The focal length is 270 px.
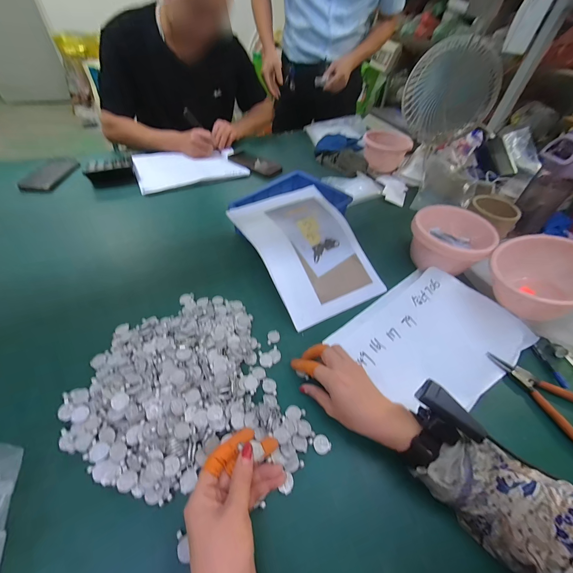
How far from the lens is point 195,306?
479 millimetres

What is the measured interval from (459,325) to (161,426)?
0.495 m

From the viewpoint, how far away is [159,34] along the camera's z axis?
0.778 m

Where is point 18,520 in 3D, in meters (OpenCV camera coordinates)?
(-0.268, 0.234, 0.273)

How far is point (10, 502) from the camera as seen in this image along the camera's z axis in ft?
0.911

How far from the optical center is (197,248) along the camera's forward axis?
58.7 cm

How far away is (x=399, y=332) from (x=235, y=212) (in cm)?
38.4

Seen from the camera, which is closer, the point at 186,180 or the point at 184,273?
the point at 184,273

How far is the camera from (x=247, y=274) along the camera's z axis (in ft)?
1.782

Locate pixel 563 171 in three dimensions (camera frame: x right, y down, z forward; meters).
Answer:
(0.619, -0.258, 0.609)

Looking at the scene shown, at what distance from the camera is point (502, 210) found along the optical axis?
63.2cm

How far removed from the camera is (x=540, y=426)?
0.386 metres

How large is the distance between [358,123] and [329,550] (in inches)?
49.07

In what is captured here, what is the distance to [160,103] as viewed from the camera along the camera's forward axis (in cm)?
85.1

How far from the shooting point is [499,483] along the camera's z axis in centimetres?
28.0

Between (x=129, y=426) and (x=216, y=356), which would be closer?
(x=129, y=426)

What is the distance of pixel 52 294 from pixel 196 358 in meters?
0.292

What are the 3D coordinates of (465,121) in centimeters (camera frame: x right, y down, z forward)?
(48.3, -44.5, 73.6)

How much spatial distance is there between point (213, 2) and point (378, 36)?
64.7 cm

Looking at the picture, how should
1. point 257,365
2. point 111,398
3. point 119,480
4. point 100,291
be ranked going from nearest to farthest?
point 119,480
point 111,398
point 257,365
point 100,291

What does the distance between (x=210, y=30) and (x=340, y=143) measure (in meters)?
0.479

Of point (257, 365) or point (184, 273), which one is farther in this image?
point (184, 273)

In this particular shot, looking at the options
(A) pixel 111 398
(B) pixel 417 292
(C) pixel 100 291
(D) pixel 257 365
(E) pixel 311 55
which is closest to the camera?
(A) pixel 111 398
